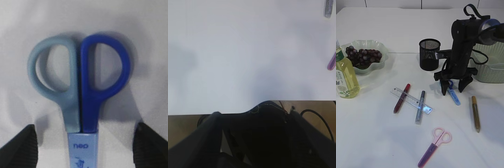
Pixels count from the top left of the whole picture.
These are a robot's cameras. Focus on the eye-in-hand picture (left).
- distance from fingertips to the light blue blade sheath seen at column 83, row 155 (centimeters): 1.6
